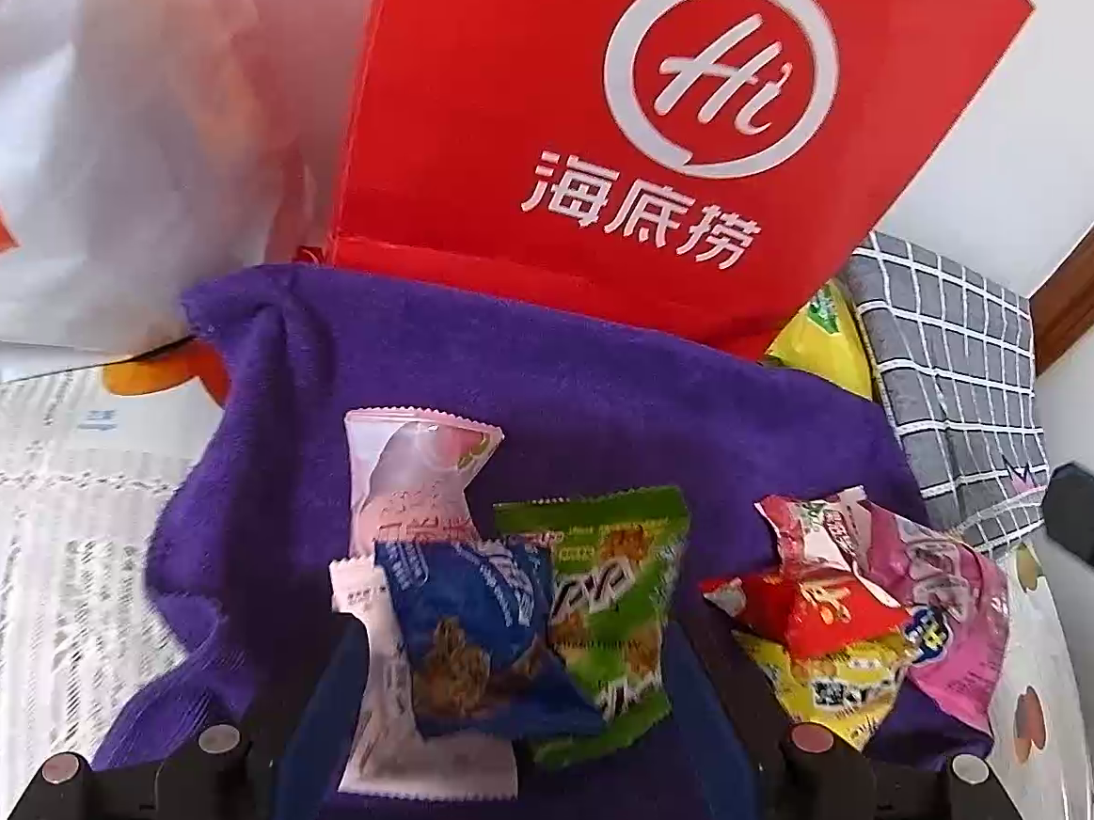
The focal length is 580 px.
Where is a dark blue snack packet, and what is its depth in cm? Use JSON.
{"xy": [469, 606], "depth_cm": 14.3}
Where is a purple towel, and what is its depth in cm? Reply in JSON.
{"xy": [595, 406], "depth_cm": 25.0}
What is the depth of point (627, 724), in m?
0.156
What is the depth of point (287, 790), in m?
0.068
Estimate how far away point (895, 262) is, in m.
0.308
